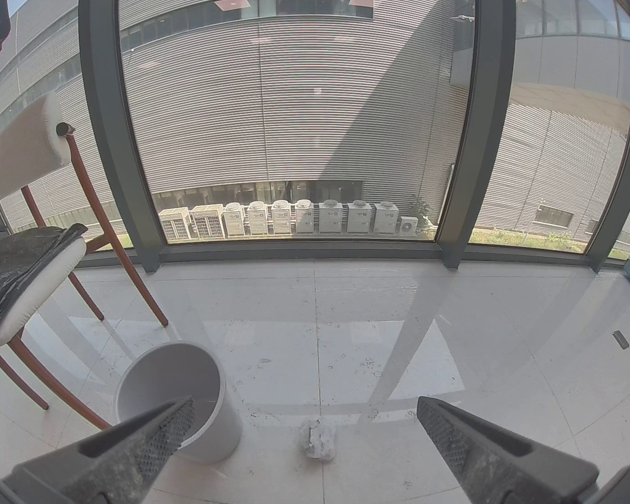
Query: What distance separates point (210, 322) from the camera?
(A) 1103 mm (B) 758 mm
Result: B
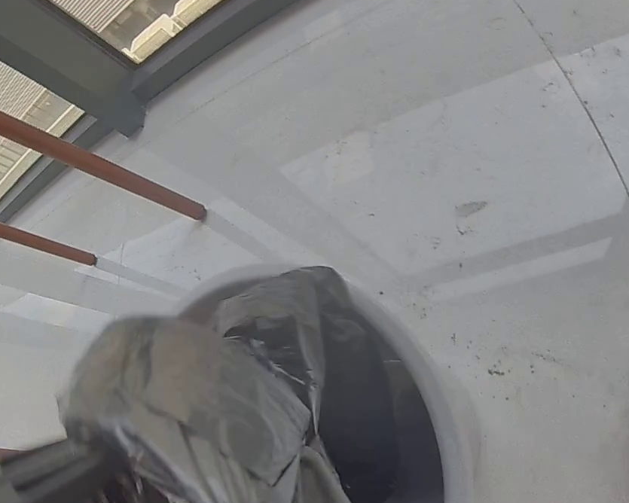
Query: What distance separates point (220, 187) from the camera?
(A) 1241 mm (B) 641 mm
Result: B
